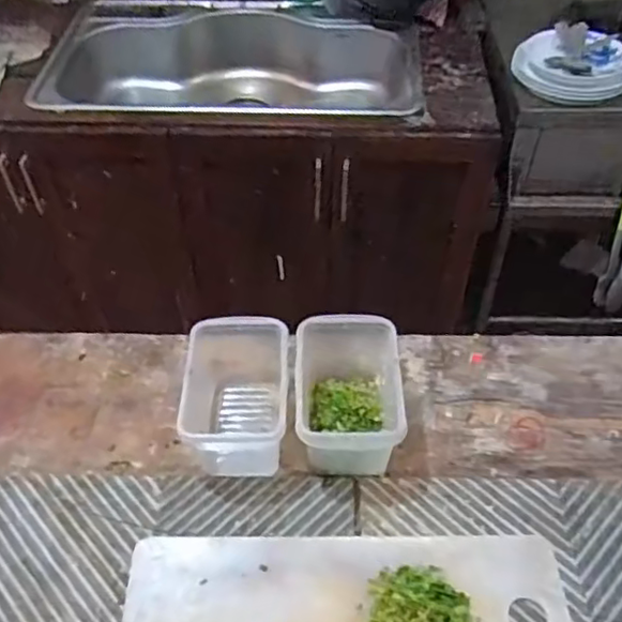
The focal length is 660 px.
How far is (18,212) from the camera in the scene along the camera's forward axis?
148.6cm

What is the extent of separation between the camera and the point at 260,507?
2.175 feet

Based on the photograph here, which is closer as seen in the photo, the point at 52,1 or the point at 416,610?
the point at 416,610

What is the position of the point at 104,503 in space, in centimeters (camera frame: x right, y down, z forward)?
(-21.3, 19.9, 67.0)

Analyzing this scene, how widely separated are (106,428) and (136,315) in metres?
0.94

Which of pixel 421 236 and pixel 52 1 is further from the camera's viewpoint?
pixel 52 1

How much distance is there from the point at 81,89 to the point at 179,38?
27.4cm

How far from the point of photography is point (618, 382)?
76.1 cm

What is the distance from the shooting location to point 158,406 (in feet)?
2.50

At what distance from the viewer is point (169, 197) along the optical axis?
1507mm

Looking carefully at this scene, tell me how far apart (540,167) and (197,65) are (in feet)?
2.93

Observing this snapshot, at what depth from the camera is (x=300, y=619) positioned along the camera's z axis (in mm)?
586

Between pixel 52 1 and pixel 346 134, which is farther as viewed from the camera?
pixel 52 1

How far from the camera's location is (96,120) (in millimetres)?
1341

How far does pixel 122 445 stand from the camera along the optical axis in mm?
726

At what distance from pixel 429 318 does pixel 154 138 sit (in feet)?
2.42

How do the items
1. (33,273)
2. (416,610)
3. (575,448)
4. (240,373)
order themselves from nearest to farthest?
(416,610) → (575,448) → (240,373) → (33,273)

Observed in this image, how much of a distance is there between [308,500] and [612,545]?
292mm

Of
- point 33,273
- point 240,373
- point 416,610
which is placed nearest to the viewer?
point 416,610

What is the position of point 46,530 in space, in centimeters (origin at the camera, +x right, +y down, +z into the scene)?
(-26.5, 22.0, 65.0)

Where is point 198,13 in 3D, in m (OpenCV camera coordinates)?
(-0.279, -0.736, 1.651)

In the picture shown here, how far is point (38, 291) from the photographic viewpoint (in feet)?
5.34

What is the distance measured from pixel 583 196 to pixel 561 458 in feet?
2.77
